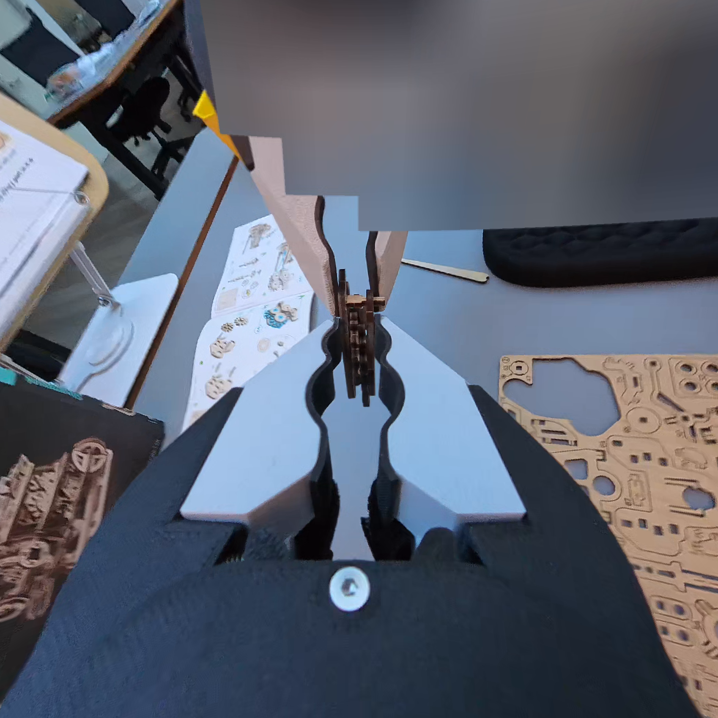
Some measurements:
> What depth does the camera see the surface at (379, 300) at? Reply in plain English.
Approximately 5.6 inches.
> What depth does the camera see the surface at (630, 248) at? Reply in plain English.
Approximately 8.7 inches.
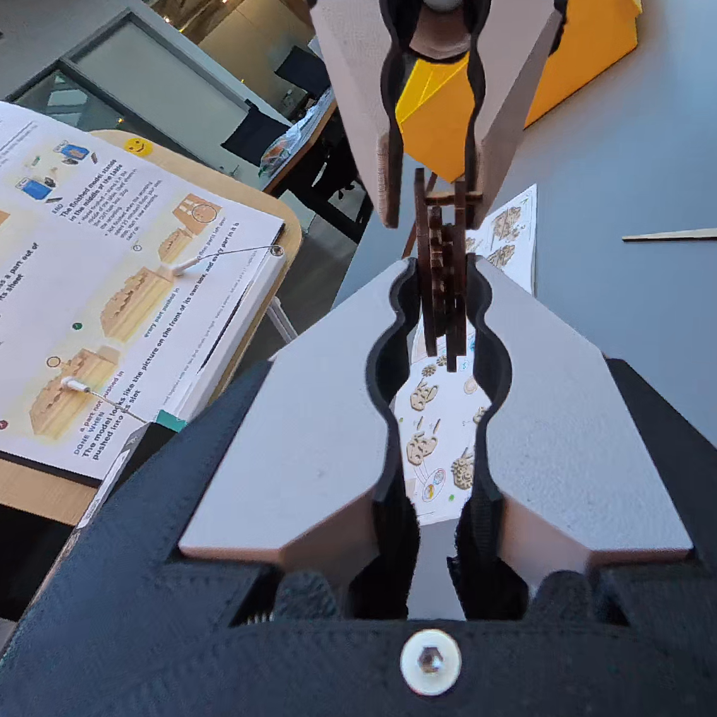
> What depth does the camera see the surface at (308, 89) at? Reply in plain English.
Approximately 143.2 inches.
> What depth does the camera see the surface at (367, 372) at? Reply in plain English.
Approximately 3.7 inches.
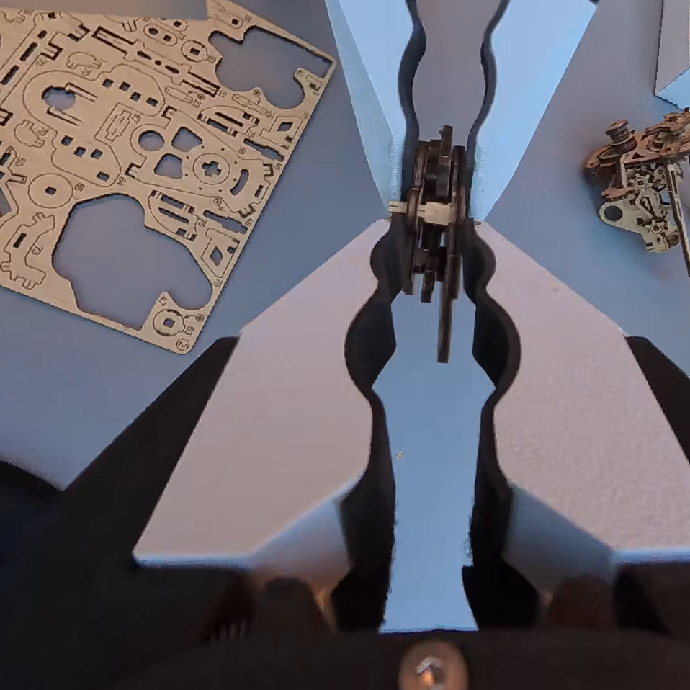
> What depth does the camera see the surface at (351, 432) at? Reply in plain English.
Approximately 3.2 inches.
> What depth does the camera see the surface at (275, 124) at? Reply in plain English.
Approximately 10.9 inches.
